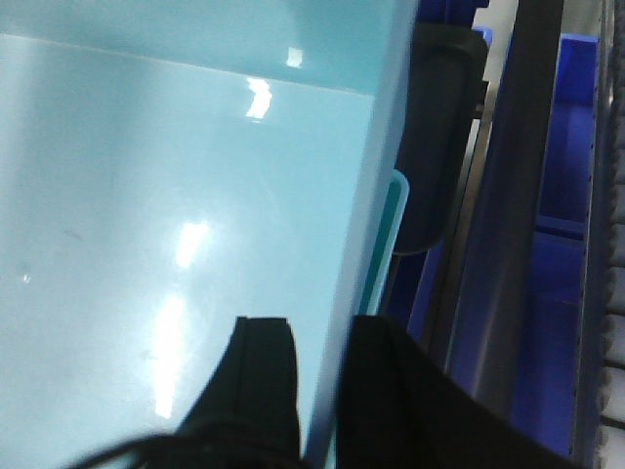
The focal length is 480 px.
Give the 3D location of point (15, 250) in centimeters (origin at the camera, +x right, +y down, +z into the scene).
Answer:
(-13.3, 1.4, 21.8)

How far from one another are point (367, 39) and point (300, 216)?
0.076m

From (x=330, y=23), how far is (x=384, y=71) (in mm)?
72

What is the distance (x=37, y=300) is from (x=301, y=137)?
0.136 metres

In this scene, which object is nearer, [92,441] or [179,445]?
[179,445]

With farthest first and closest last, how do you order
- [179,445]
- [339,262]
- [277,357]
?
[339,262], [277,357], [179,445]

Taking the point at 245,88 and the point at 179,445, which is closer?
the point at 179,445

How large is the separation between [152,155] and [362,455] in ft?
0.564

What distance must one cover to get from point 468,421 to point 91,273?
18.3cm

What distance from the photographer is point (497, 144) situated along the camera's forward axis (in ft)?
1.231

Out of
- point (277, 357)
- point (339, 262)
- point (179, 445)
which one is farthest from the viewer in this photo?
point (339, 262)

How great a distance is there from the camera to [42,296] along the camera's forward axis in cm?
21.4

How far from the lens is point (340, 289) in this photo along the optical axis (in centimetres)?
10.4

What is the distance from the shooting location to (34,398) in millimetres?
210

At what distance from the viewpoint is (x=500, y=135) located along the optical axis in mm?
379

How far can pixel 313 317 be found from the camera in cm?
20.3

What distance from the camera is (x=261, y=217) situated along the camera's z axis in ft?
0.675

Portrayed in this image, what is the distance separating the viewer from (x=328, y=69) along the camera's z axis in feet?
0.659

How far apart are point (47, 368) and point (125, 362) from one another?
0.116ft

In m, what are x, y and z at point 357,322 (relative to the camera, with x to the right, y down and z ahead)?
(0.010, 0.023, 0.107)

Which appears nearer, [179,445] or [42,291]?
[179,445]

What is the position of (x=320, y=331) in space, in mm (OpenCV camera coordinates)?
(4, 47, 203)

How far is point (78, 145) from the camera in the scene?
220mm
